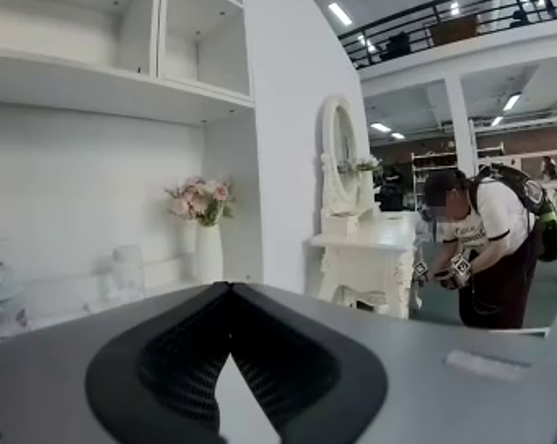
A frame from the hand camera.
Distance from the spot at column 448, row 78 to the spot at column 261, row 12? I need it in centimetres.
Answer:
331.4
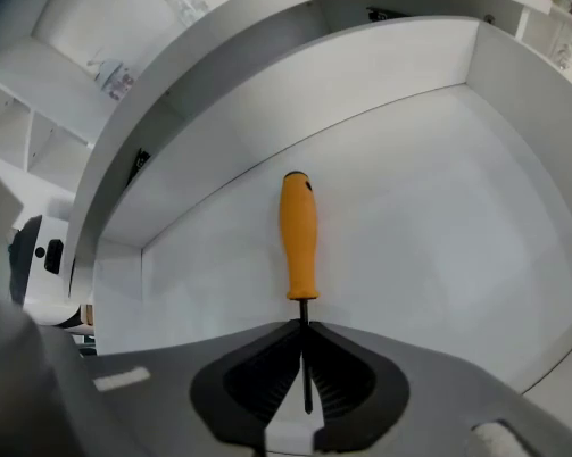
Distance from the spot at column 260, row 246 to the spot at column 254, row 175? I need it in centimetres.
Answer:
8.2
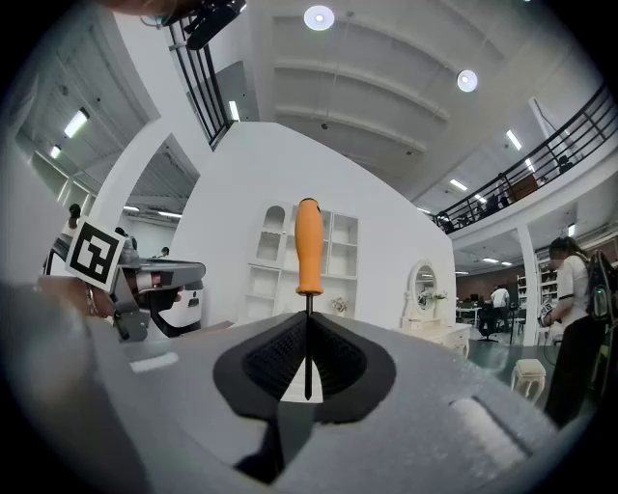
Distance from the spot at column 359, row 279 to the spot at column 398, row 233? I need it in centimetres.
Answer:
82.4
